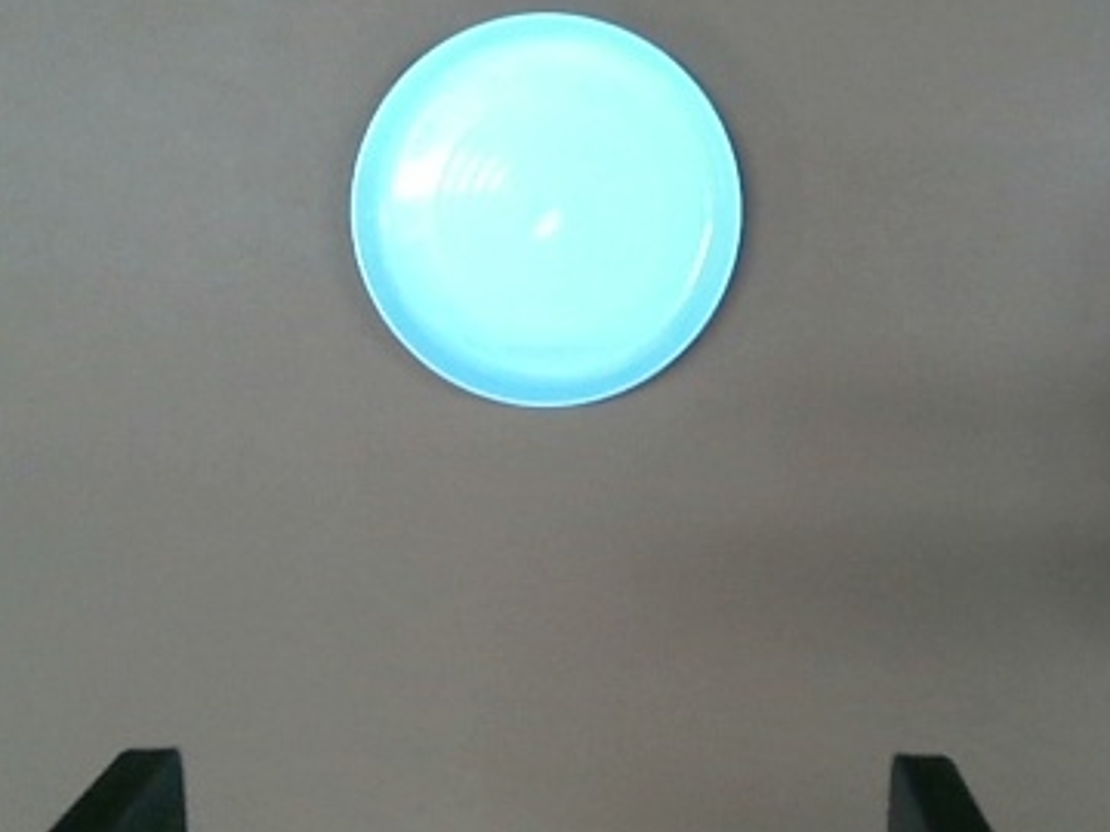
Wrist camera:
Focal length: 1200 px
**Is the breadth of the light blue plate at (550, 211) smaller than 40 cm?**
Yes

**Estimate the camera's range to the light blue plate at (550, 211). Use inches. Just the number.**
23

